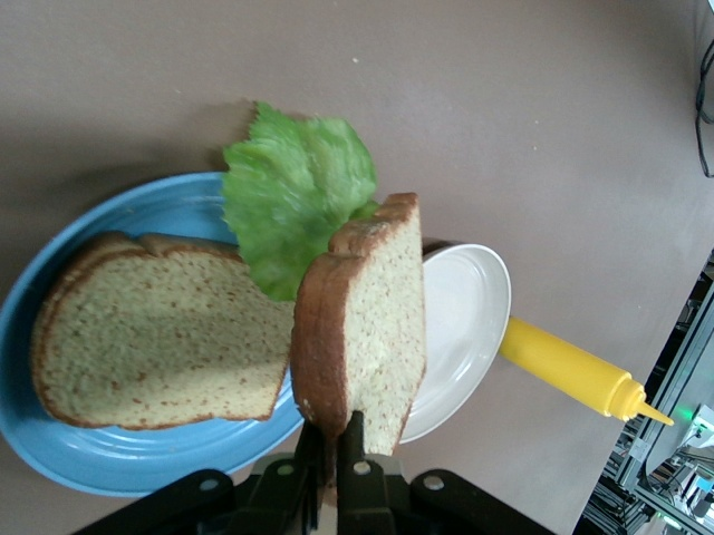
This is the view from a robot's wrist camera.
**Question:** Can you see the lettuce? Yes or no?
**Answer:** Yes.

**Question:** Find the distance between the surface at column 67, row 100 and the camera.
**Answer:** 18.7 cm.

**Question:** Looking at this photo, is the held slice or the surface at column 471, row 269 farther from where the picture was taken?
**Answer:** The surface at column 471, row 269.

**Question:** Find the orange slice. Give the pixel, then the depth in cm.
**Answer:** No orange slice visible.

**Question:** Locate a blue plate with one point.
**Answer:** column 113, row 461

